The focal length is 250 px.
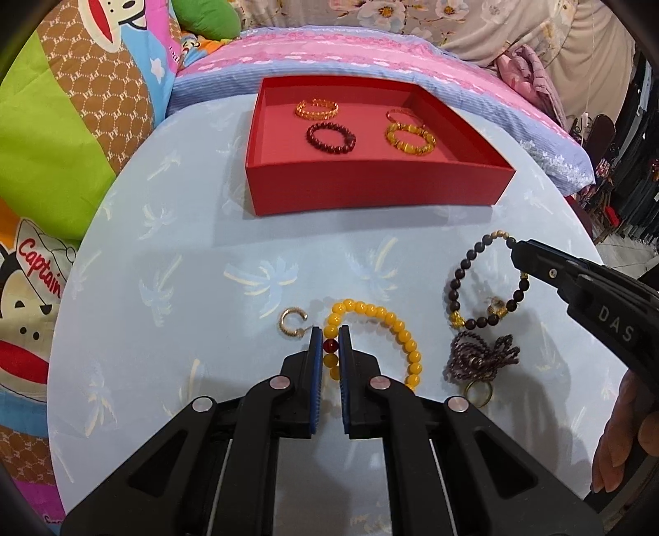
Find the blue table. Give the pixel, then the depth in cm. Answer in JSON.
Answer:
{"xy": [206, 256], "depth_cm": 17.2}

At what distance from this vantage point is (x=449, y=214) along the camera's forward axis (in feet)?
0.698

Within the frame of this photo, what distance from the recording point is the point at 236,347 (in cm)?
14.1

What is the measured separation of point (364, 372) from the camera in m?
0.086

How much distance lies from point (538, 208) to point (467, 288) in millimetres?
204

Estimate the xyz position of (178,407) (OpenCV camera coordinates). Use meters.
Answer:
(-0.090, 0.084, 0.115)

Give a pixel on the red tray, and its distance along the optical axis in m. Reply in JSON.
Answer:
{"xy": [371, 194], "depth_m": 0.192}

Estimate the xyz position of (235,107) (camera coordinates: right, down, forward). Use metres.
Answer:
(-0.147, -0.249, 0.317)

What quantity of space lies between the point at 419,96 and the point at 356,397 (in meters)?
0.412

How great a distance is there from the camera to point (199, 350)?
13.6cm

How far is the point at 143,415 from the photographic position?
0.350 ft

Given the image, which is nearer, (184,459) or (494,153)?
(184,459)

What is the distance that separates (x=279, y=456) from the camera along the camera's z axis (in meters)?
0.109

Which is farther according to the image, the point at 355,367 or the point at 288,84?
the point at 288,84

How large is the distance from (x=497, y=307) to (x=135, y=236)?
0.311m

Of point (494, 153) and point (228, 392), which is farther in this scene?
point (494, 153)

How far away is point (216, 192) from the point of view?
0.683ft

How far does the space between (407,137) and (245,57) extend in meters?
0.433

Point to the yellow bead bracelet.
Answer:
[381,338]

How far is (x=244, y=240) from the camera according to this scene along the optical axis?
0.182 meters
